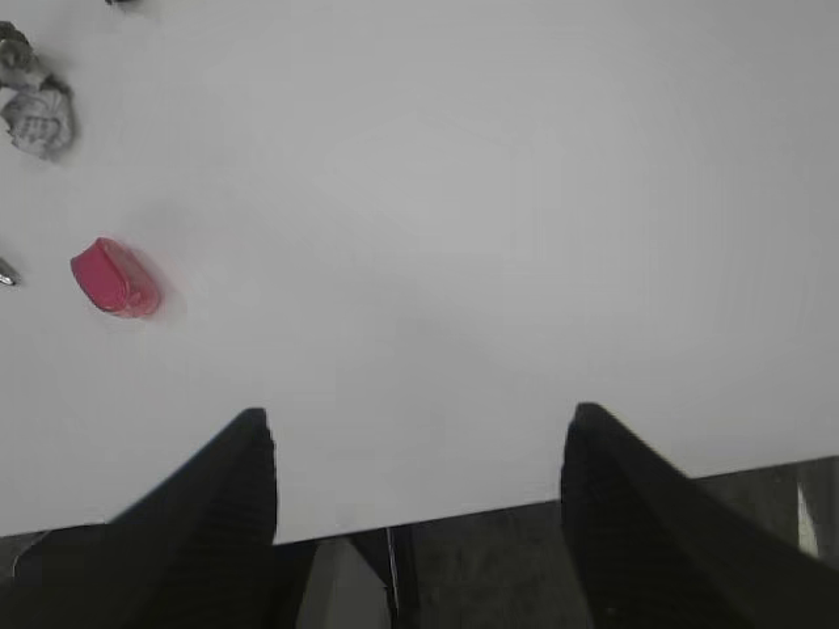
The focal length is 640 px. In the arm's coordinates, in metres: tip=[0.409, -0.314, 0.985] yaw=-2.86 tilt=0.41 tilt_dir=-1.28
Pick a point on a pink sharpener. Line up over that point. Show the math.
Pink sharpener: pixel (116, 275)
Spot straight below the gripper: (409, 334)
Gap right in the picture ≈ -0.132 m
Gap up in the picture ≈ 0.031 m
Picture right, in the arm's axes = (cos(yaw), sin(yaw)) = (cos(-2.86), sin(-2.86)) = (-0.961, -0.278)
Picture up, in the arm's axes = (-sin(yaw), cos(yaw)) = (0.278, -0.961)
Move = gap right · picture right + gap up · picture up = -0.132 · (-0.961, -0.278) + 0.031 · (0.278, -0.961) = (0.135, 0.007) m
Goal = tip + move = (0.409, -0.314) + (0.135, 0.007) = (0.544, -0.307) m
Distance to move = √(0.135² + 0.007²) = 0.135 m
Lined up before moving (within 0.02 m)? 0.135 ≥ 0.02, so no
